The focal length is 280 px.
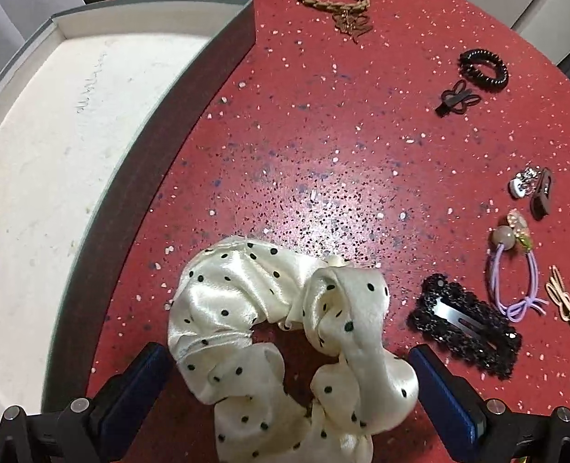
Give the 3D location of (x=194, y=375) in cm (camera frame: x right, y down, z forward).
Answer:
(-3.2, 4.9, 8.6)

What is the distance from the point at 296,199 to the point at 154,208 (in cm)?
6.7

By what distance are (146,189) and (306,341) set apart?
0.317 ft

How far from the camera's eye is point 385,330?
0.115 m

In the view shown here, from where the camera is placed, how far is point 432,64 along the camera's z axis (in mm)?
162

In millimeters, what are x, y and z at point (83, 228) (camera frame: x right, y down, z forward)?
(-100, -4, 117)

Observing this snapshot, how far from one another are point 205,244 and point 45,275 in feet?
0.306

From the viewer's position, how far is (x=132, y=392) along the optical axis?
0.239 ft

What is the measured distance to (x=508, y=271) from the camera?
0.411 feet

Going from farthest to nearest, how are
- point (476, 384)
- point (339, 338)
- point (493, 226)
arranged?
point (493, 226)
point (476, 384)
point (339, 338)

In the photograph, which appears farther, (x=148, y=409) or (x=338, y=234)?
(x=338, y=234)

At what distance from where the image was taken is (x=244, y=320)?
0.094m

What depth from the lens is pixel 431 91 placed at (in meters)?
0.154

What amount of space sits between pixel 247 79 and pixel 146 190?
85mm

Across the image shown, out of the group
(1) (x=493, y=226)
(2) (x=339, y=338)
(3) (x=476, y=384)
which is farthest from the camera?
(1) (x=493, y=226)

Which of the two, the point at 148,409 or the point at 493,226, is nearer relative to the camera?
the point at 148,409

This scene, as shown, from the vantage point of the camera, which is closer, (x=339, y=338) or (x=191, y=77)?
(x=339, y=338)

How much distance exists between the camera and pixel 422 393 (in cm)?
8.6

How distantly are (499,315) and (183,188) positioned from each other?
172mm

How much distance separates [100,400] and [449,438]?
11.1cm

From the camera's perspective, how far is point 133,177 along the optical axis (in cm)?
10.3

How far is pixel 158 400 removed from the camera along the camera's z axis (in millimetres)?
103

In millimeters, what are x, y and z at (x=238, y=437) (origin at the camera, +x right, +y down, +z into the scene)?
(-15, 64, 71)
